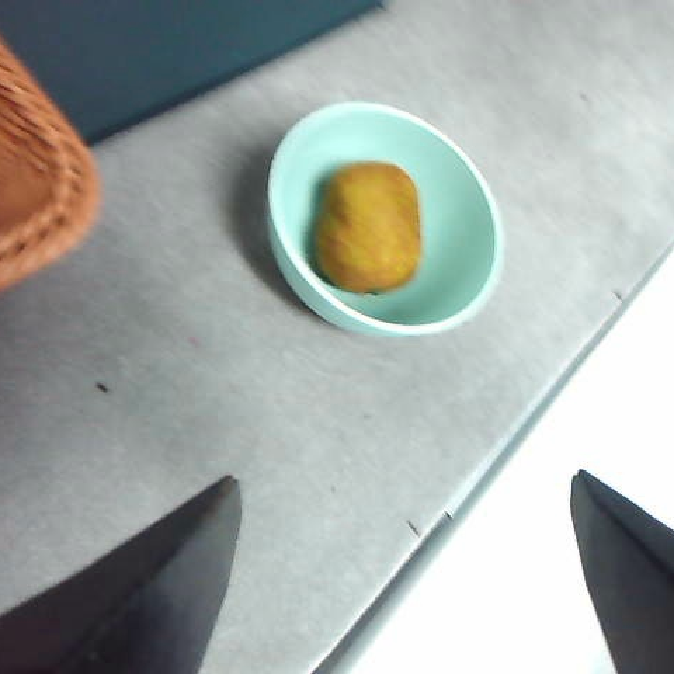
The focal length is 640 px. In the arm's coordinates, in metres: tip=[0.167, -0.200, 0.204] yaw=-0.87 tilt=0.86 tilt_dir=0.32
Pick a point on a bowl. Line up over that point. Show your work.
Bowl: at (458, 273)
Going straight down, the gripper lands at: (246, 566)
Gap right in the image ≈ 0.088 m
Gap up in the image ≈ 0.145 m
Image right, in the arm's axes = (cos(yaw), sin(yaw)) = (cos(-0.87), sin(-0.87)) = (0.645, -0.764)
Image up, in the arm's axes = (-sin(yaw), cos(yaw)) = (0.764, 0.645)
Move = gap right · image right + gap up · image up = 0.088 · (0.645, -0.764) + 0.145 · (0.764, 0.645) = (0.168, 0.026) m
Target = tip + move = (0.167, -0.200) + (0.168, 0.026) = (0.335, -0.174) m
Length of the move = √(0.168² + 0.026²) = 0.170 m
Already lined up (within 0.02 m)? 0.170 ≥ 0.02, so no
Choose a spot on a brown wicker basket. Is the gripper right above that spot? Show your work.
Brown wicker basket: at (24, 174)
Going straight down, the gripper lands at: (246, 566)
Gap right in the image ≈ -0.106 m
Gap up in the image ≈ 0.133 m
Image right, in the arm's axes = (cos(yaw), sin(yaw)) = (cos(-0.87), sin(-0.87)) = (0.645, -0.764)
Image up, in the arm's axes = (-sin(yaw), cos(yaw)) = (0.764, 0.645)
Move = gap right · image right + gap up · image up = -0.106 · (0.645, -0.764) + 0.133 · (0.764, 0.645) = (0.033, 0.167) m
Target = tip + move = (0.167, -0.200) + (0.033, 0.167) = (0.200, -0.033) m
Length of the move = √(0.033² + 0.167²) = 0.170 m
Lined up (within 0.02 m)? 0.170 ≥ 0.02, so no
